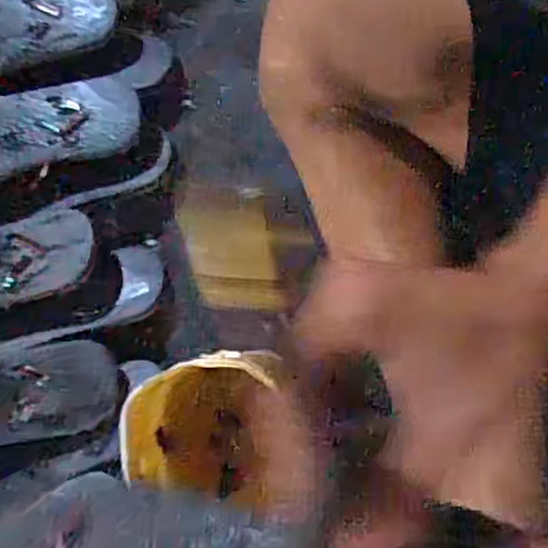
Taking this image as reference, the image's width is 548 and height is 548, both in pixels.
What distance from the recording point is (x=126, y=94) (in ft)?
2.022

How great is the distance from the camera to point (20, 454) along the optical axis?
23.98 inches

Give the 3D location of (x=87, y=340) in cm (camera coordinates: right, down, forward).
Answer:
(-15.1, 4.9, 61.1)

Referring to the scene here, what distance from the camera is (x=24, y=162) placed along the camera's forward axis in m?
0.603

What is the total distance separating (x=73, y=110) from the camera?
1.952 ft

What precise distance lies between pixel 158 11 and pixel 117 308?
0.899 ft

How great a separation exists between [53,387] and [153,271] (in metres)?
0.119

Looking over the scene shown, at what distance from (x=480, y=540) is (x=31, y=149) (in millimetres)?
481

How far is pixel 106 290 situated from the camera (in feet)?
2.024

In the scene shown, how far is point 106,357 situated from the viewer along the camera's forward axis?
2.016 ft

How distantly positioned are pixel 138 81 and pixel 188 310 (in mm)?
214

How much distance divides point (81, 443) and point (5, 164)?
24.2 centimetres

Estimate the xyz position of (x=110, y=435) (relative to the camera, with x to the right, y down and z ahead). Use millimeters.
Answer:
(-128, 126, 610)

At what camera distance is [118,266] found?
62.4 centimetres

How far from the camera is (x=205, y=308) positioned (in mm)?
628

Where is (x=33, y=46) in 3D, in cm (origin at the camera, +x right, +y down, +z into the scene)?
(-20.9, -20.7, 60.9)

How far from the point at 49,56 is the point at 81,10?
49mm

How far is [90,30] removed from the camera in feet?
1.983
